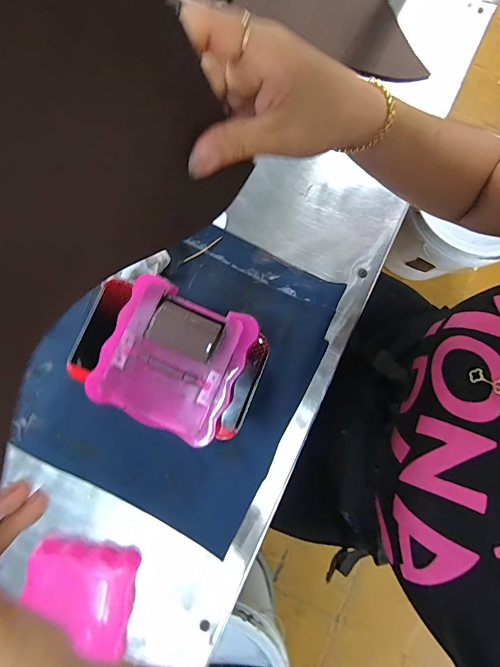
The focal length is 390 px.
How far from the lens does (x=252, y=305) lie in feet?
1.433

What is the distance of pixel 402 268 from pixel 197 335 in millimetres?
944

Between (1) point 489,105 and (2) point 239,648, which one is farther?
(1) point 489,105

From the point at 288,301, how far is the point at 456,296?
0.900m

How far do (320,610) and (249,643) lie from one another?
0.454 meters

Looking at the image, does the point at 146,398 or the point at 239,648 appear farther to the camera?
the point at 239,648

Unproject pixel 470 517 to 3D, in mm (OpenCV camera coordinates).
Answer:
(122, 99, 228)

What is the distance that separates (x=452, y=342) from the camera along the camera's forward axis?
0.279 m

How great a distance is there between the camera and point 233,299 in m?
0.437

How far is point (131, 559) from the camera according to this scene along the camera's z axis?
422 mm

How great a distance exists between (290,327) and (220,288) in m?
0.090

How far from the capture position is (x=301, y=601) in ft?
3.839

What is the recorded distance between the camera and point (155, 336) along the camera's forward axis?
0.307m

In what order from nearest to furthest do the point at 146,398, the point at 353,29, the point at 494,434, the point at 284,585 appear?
the point at 494,434
the point at 146,398
the point at 353,29
the point at 284,585

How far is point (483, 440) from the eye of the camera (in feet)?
0.776

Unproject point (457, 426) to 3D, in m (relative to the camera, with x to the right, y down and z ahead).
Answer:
(0.131, 0.056, 0.254)

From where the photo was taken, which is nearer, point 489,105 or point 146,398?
point 146,398

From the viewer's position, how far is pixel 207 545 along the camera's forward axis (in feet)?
1.389

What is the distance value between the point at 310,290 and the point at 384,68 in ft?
1.110

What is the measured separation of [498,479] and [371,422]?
23.6 centimetres

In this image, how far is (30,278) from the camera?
616 millimetres

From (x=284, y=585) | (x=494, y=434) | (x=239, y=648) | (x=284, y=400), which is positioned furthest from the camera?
(x=284, y=585)

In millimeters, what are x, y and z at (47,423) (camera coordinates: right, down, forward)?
(-209, 88, 414)
